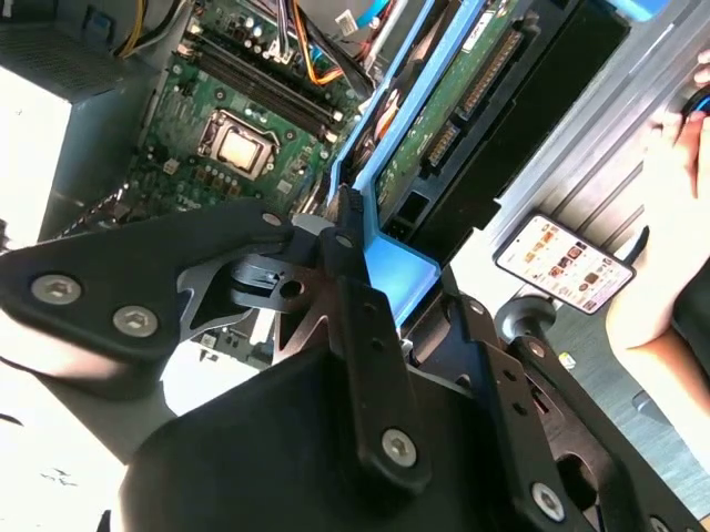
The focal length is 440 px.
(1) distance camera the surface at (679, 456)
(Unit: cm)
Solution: 202.3 cm
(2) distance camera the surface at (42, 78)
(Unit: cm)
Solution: 28.9 cm
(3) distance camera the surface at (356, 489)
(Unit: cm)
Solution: 6.1 cm
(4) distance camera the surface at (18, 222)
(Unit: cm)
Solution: 33.0 cm
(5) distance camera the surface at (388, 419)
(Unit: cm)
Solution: 6.7 cm
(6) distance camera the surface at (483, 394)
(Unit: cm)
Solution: 8.8 cm
